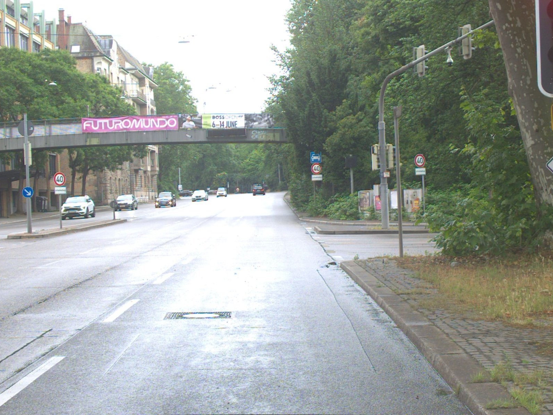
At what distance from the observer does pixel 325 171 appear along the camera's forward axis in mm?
63786

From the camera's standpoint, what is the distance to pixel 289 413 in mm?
8223

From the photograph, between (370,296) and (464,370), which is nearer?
(464,370)

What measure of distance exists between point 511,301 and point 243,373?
5.04 metres

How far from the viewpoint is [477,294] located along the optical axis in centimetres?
1470

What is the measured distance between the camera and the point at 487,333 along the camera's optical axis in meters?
11.6

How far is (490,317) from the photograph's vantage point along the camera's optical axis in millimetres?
12496

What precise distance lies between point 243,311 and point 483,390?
22.1 feet

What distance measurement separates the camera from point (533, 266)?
20719 mm

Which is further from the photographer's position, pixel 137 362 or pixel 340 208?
pixel 340 208

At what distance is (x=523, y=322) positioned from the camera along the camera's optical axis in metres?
12.0

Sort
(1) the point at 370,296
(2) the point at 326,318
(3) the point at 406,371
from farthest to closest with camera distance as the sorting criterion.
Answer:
(1) the point at 370,296 → (2) the point at 326,318 → (3) the point at 406,371

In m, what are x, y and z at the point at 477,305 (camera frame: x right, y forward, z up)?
(2.34, 13.84, -1.14)

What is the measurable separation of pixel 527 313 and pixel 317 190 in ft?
192

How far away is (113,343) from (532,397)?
5.34 m

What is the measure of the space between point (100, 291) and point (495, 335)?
8.87 meters

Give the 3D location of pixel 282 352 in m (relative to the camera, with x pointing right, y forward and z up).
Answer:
(0.06, 11.32, -1.37)

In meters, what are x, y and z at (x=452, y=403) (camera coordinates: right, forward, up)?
(1.26, 8.50, -1.39)

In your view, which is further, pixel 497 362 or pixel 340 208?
pixel 340 208

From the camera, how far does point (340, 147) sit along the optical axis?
6096 centimetres

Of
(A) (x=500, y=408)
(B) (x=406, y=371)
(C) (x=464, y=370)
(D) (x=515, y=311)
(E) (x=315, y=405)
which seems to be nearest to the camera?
(A) (x=500, y=408)

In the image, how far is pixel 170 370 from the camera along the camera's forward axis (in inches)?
400

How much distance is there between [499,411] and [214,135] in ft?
221
